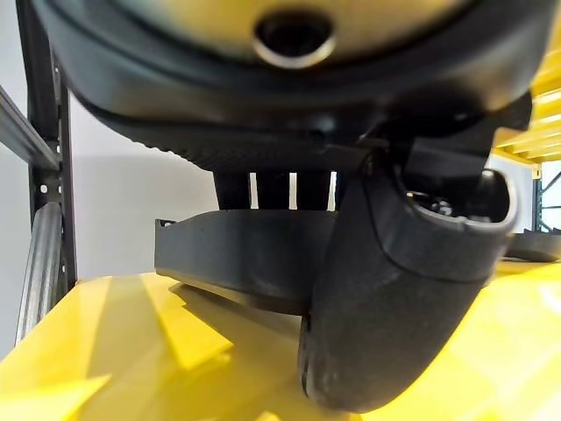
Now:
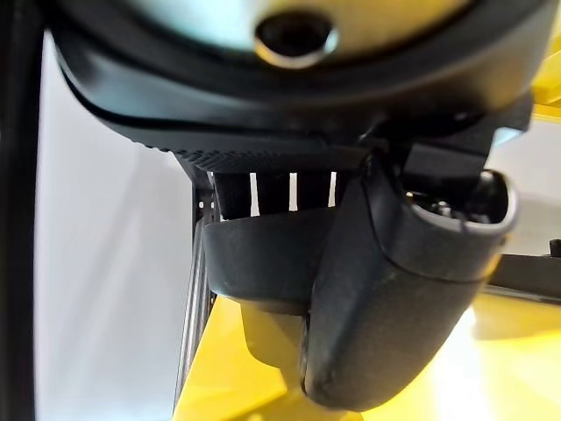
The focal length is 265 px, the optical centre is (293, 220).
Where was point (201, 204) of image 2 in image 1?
[43, 188]
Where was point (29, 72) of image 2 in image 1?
on the gripper
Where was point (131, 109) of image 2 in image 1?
on the gripper
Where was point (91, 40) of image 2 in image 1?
on the gripper
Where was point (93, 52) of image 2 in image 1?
on the gripper
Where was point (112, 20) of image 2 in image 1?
on the gripper
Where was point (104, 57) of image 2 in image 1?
on the gripper
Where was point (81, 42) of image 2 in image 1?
on the gripper
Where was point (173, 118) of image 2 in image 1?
on the gripper
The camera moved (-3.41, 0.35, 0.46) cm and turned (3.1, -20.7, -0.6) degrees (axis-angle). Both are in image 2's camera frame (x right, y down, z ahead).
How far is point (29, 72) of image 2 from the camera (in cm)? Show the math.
In image 1: it moves with the camera, so can't triangulate
Depth by eye ≈ 4.1 cm
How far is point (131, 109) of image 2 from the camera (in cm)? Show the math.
In image 1: it moves with the camera, so can't triangulate
Depth by eye ≈ 5.7 cm
